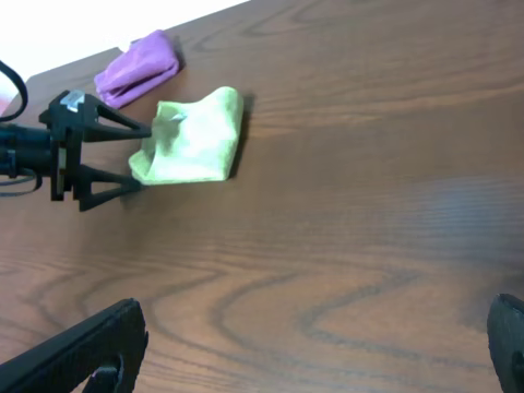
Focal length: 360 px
Longest side of the purple cloth located at <145, 66> — how long? Report lengths in meters. Format: JSON
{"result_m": 0.148}

distance from camera to the purple cloth located at <145, 66>? Report lengths in meters. Format: JSON
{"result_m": 0.609}

